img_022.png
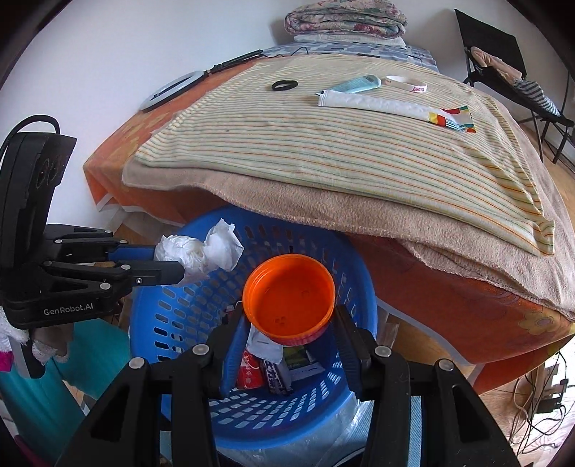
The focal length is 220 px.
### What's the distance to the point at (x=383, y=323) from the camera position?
~35.7 centimetres.

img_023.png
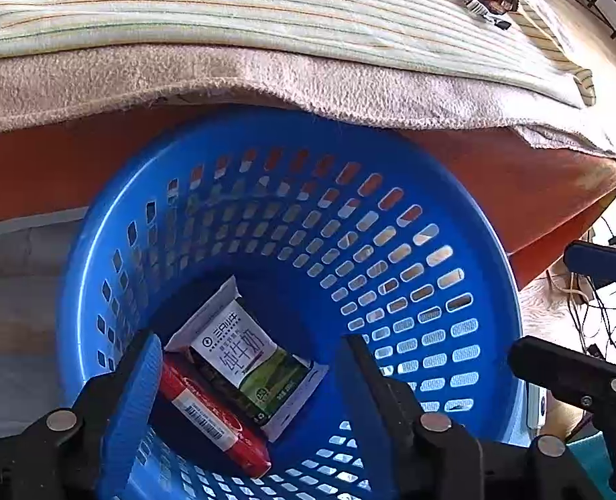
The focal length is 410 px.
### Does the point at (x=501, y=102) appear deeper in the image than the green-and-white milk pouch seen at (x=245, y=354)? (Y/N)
N.

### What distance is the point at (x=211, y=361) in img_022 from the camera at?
~6.8 centimetres.

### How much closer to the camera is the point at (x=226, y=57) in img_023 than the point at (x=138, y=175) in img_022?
11.4 centimetres.

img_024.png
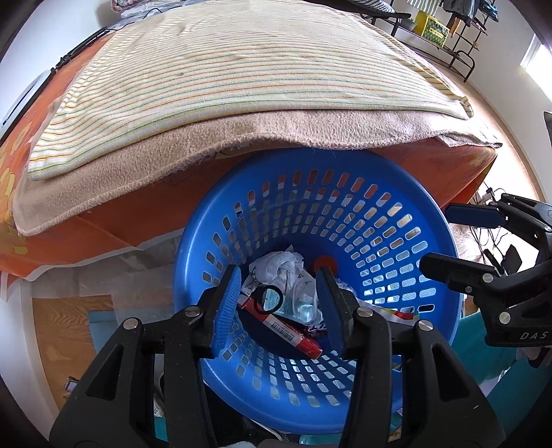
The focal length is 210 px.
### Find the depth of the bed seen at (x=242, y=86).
~12.2 centimetres.

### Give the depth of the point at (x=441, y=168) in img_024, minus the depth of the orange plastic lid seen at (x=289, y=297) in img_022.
11.2 centimetres.

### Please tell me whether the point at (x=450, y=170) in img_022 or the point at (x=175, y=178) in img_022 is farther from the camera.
The point at (x=175, y=178) in img_022.

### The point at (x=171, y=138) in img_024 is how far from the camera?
~9.9 centimetres.

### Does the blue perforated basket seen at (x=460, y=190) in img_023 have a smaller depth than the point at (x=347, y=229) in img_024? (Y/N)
Y.

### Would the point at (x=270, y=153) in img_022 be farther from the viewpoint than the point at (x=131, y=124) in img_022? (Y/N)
N.

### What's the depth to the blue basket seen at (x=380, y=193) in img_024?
~20.9 centimetres.

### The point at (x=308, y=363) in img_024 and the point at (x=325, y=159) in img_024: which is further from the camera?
The point at (x=308, y=363) in img_024.

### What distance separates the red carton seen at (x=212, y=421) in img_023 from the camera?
~29.5 centimetres.

